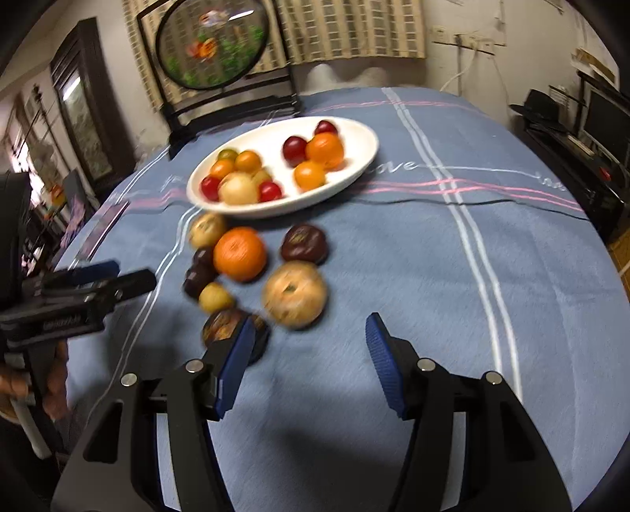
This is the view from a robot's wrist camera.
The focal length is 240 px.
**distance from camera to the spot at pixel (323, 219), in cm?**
23.0 cm

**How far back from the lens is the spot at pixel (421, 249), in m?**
0.185 m

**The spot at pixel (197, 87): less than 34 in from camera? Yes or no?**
Yes

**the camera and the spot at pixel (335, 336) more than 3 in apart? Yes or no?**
Yes

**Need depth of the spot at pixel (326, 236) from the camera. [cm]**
21.4 cm

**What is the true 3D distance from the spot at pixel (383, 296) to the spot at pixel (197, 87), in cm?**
61.8 cm

